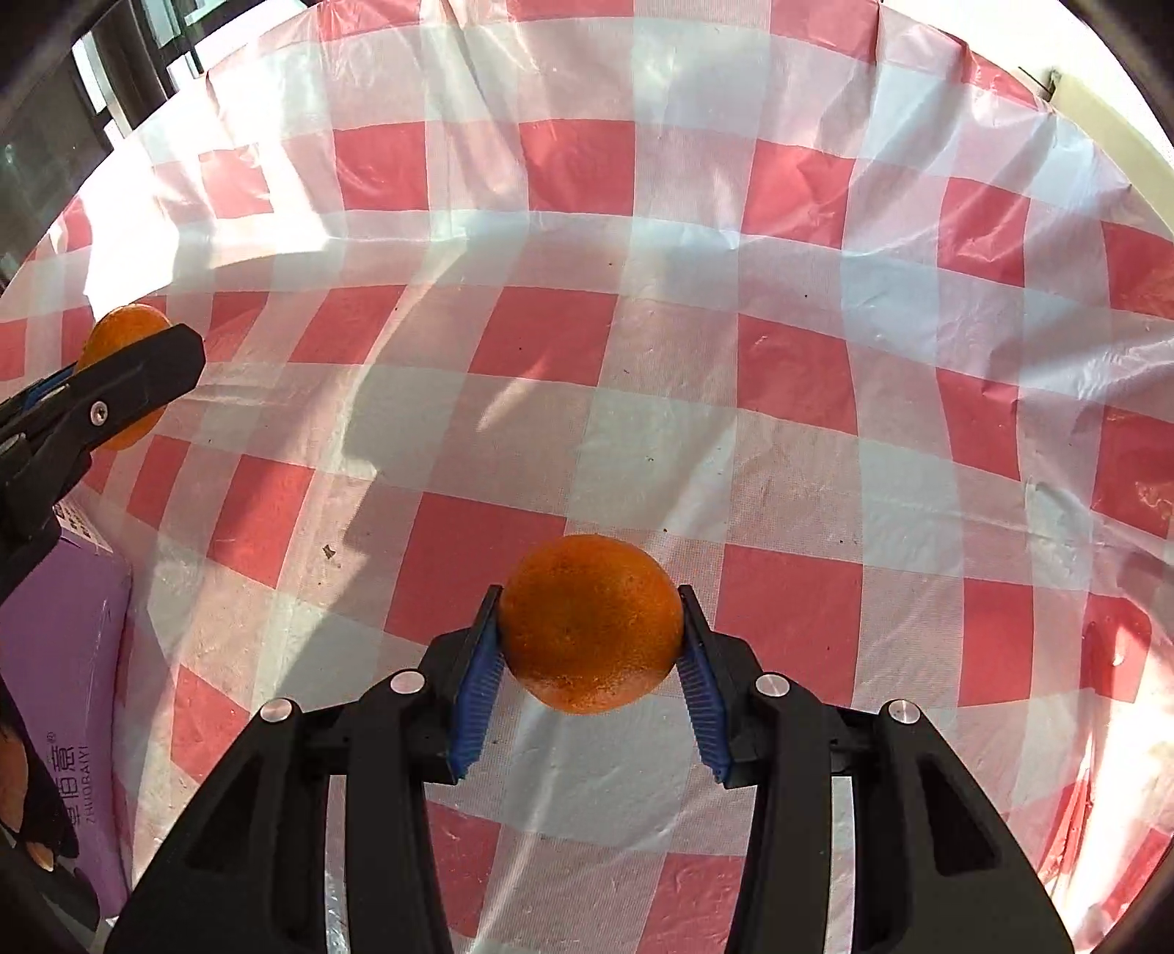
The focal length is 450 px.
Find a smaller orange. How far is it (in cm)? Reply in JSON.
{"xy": [588, 614], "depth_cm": 9.3}
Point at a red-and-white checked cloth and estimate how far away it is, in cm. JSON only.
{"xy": [768, 293], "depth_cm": 20.0}
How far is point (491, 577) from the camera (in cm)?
15.4
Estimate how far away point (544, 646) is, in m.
0.093
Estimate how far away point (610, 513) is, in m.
0.162
